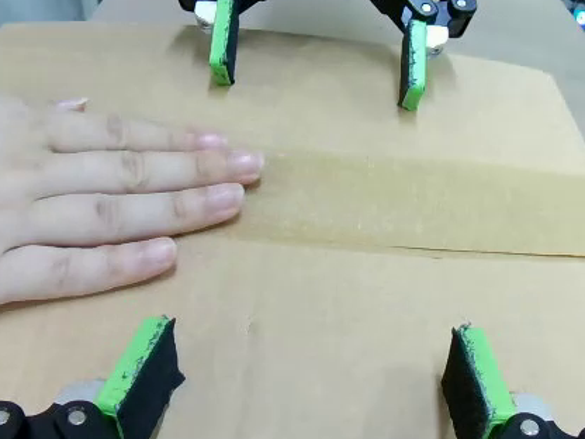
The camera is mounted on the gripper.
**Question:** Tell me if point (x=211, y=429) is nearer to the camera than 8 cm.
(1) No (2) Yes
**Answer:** 1

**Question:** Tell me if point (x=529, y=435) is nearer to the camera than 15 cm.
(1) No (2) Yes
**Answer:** 2

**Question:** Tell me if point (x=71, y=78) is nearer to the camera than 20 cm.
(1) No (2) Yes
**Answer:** 1

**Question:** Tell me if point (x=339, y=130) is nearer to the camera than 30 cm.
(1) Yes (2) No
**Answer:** 1

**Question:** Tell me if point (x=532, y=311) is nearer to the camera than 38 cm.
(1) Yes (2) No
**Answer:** 1

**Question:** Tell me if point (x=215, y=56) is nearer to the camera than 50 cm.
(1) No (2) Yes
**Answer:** 2

